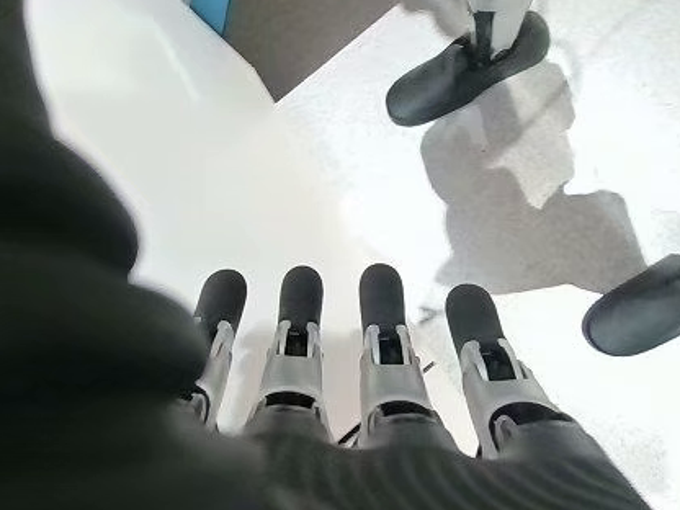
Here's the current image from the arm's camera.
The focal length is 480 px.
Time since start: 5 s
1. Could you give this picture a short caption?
Robot fingers over a white surface
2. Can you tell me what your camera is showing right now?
My view shows four grey and black robotic fingers over a bright white surface, with two more dark-tipped parts and a shadow on the right and a large dark blurry shape on the left.
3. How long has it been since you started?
5 seconds
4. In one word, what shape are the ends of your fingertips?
Rounded
5. what depth is the spot at (348, 44) at
(in inches) Reply in plain English.
Roughly 24.5 inches.
